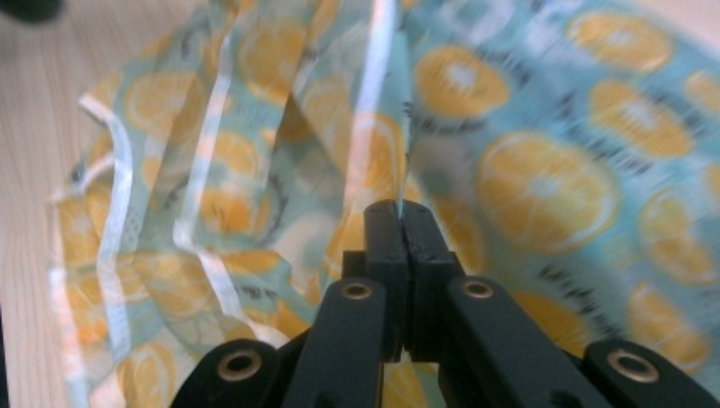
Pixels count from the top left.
Give me the range from the camera to the surface at (630,243). No need to be exact. Answer: I'd say 13 centimetres.
Where along the depth axis is the surface at (123,17), counting from the camera? No need to be exact. Answer: Depth: 31 centimetres.
What depth does the camera see the surface at (89,22) at? No need to be exact. Answer: About 30 centimetres from the camera.
Next: depth of the surface at (65,121) minus depth of the surface at (447,374). No need to be exact. Answer: 18 centimetres, approximately.
Guess how far the surface at (452,262) is from the lens. No need to be exact. Answer: Around 8 centimetres.
Estimate the camera's range to the surface at (588,311). No need to be exact. Answer: It's 12 centimetres away.
Estimate how far the surface at (65,121) lies from the surface at (123,17) in the physical scene. No need to be exact. Answer: Around 11 centimetres, point to point.
